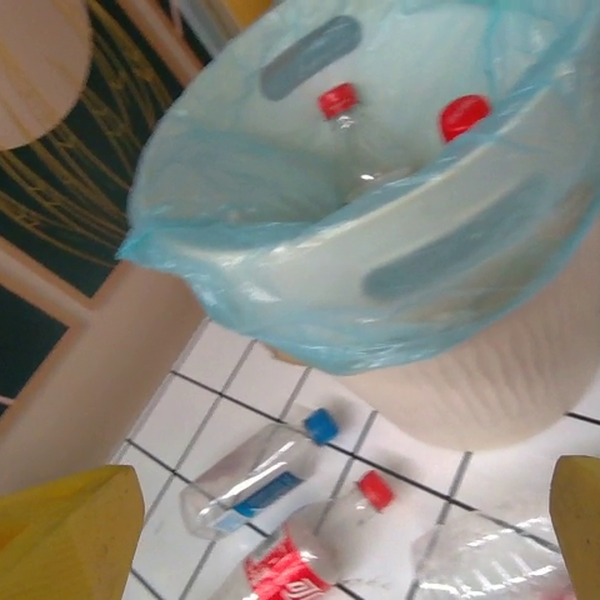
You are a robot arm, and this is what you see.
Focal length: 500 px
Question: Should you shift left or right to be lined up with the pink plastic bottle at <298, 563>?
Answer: left

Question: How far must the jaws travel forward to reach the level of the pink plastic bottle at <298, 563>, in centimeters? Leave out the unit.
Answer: 17.6

